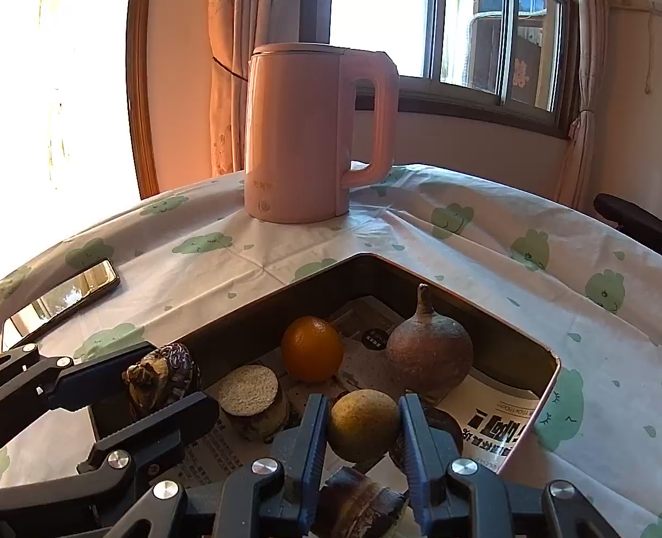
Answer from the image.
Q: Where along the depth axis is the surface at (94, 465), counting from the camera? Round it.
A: ~7 centimeters
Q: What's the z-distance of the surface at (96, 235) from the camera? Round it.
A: ~33 centimeters
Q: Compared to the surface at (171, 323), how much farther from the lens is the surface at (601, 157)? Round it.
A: ~143 centimeters
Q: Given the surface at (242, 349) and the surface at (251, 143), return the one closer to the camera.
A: The surface at (242, 349)
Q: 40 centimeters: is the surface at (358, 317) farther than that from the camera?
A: No
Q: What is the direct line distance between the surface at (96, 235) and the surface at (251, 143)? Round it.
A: ~22 centimeters
